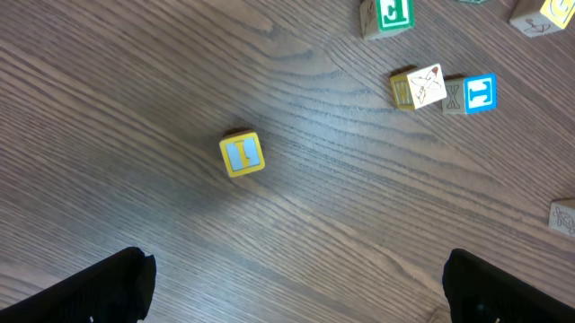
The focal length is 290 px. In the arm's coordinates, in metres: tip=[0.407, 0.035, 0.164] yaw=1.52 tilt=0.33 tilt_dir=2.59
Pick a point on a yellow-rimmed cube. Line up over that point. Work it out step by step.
Yellow-rimmed cube: at (240, 147)
Going straight down, the gripper lands at: (256, 169)
Error right in the image ~ -0.014 m
Error up in the image ~ 0.023 m
Image right, in the arm's axes = (cos(yaw), sin(yaw)) = (cos(1.52), sin(1.52)) = (0.051, 0.999)
Image up, in the arm's axes = (-sin(yaw), cos(yaw)) = (-0.999, 0.051)
Move = error right * image right + error up * image up = -0.014 * (0.051, 0.999) + 0.023 * (-0.999, 0.051) = (-0.024, -0.013) m
New position = tip + move = (0.407, 0.035) + (-0.024, -0.013) = (0.383, 0.022) m
Distance to move = sqrt((-0.024)**2 + (-0.013)**2) = 0.027 m
Lined up before moving (within 0.02 m)? 0.027 >= 0.02, so no
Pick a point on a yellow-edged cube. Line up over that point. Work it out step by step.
Yellow-edged cube: at (418, 85)
Going straight down, the gripper lands at: (256, 169)
Error right in the image ~ 0.129 m
Error up in the image ~ 0.074 m
Image right, in the arm's axes = (cos(yaw), sin(yaw)) = (cos(1.52), sin(1.52)) = (0.051, 0.999)
Image up, in the arm's axes = (-sin(yaw), cos(yaw)) = (-0.999, 0.051)
Move = error right * image right + error up * image up = 0.129 * (0.051, 0.999) + 0.074 * (-0.999, 0.051) = (-0.067, 0.133) m
New position = tip + move = (0.407, 0.035) + (-0.067, 0.133) = (0.340, 0.168) m
Distance to move = sqrt((-0.067)**2 + 0.133**2) = 0.149 m
Lined up before moving (within 0.02 m)? 0.149 >= 0.02, so no
